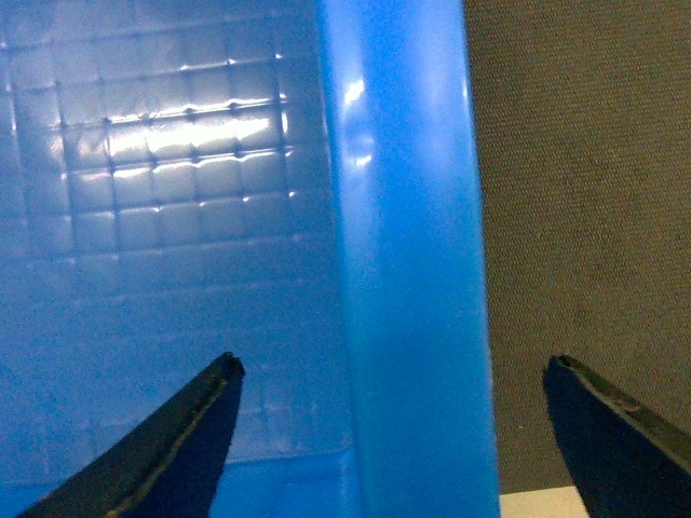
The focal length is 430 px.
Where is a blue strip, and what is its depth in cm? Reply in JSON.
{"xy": [394, 54], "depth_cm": 6.0}
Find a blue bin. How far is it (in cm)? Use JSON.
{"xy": [241, 177], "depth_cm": 19.9}
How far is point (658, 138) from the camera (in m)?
0.212
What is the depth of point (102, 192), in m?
0.201
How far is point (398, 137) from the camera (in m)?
0.061
